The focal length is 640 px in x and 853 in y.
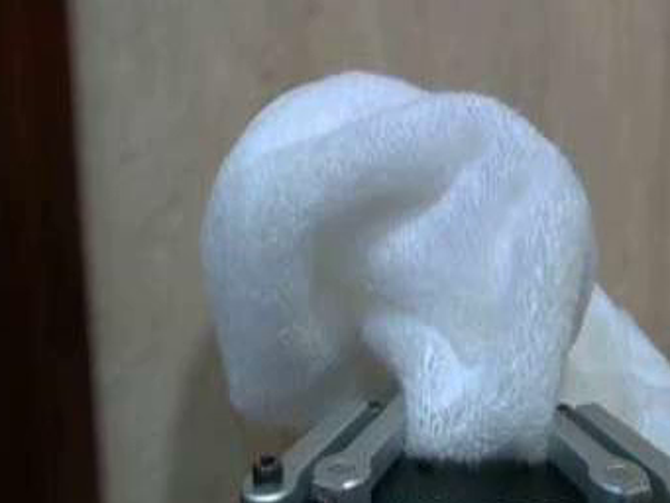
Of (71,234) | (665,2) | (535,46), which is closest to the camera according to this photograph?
(71,234)

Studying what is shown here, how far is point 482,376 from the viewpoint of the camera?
0.533ft

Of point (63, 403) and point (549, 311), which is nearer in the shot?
point (549, 311)

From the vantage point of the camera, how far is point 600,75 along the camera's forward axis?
40.9cm

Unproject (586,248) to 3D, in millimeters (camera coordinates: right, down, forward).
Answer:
(68, 0, 166)

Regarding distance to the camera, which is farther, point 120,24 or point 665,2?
point 665,2

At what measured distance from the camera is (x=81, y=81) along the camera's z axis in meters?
0.25

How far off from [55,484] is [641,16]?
1.345 ft

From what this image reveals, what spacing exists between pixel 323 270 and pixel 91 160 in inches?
4.63

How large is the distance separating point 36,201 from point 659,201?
41.6 centimetres

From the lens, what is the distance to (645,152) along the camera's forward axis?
1.464 ft

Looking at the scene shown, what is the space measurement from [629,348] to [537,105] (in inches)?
7.91

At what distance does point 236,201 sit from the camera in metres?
0.18

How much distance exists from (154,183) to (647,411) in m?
0.19

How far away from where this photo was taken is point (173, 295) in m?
0.28

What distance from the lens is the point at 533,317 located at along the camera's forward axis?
0.16 metres

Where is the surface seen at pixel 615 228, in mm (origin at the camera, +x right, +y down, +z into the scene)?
(200, -12, 434)

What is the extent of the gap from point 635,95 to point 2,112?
1.277 feet

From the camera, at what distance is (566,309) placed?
0.16 metres

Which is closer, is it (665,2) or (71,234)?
(71,234)

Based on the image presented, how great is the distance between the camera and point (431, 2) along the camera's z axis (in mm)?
328

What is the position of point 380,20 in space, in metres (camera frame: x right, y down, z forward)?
(0.022, -0.086, 0.312)

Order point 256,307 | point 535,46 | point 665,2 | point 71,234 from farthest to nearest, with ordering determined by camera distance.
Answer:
point 665,2 → point 535,46 → point 71,234 → point 256,307
